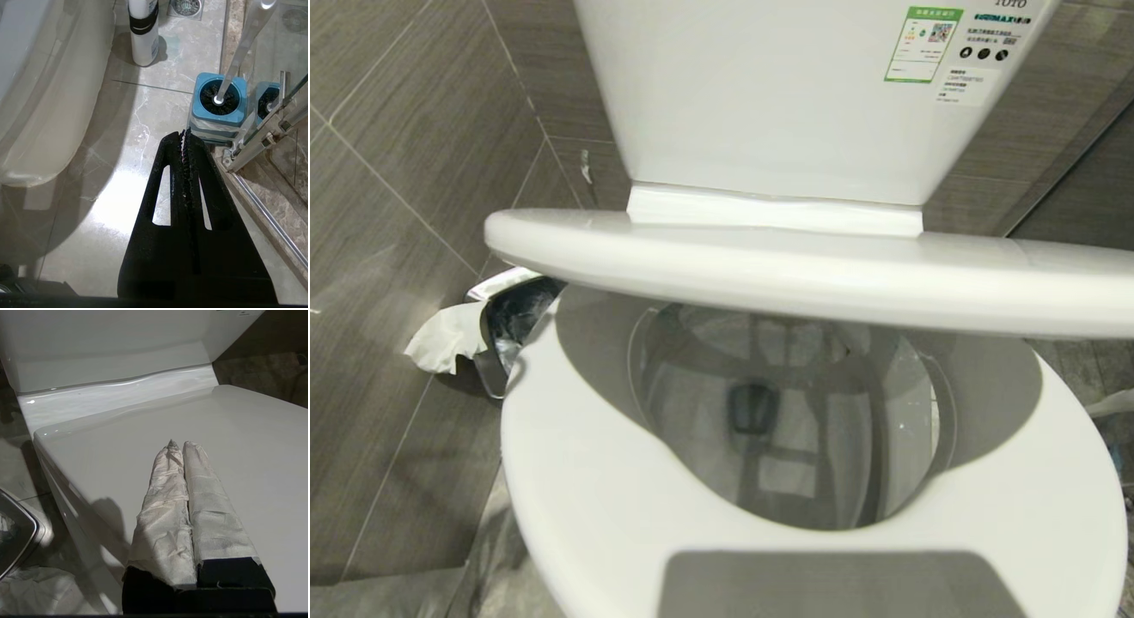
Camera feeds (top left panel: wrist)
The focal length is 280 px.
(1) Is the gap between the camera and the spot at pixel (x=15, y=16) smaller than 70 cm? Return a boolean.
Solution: True
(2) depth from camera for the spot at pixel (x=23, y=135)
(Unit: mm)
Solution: 405 mm
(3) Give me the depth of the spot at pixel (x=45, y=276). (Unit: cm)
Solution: 59.1 cm
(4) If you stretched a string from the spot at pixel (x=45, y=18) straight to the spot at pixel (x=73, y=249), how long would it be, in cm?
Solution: 46.3 cm
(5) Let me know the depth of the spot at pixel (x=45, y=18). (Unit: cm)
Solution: 32.1 cm
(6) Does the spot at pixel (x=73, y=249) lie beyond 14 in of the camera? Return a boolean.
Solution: True
